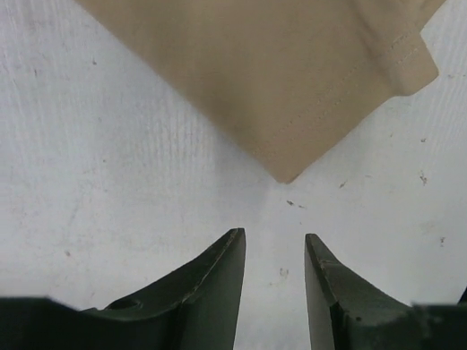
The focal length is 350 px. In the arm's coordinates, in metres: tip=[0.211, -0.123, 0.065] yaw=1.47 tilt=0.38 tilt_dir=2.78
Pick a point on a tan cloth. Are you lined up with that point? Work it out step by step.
Tan cloth: at (285, 62)
Where the gripper would land: (267, 182)
Offset right in the picture ≈ 0.010 m
Offset up in the picture ≈ 0.063 m
Picture right, in the arm's axes = (cos(yaw), sin(yaw)) = (cos(1.47), sin(1.47)) = (0.101, 0.995)
Picture up, in the arm's axes = (-sin(yaw), cos(yaw)) = (-0.995, 0.101)
Move = offset right × picture right + offset up × picture up = 0.010 × (0.101, 0.995) + 0.063 × (-0.995, 0.101) = (-0.062, 0.016) m
Target = tip + move = (0.211, -0.123) + (-0.062, 0.016) = (0.149, -0.107) m
Length of the move = √((-0.062)² + 0.016²) = 0.064 m
Lined up (within 0.02 m)? 0.064 ≥ 0.02, so no
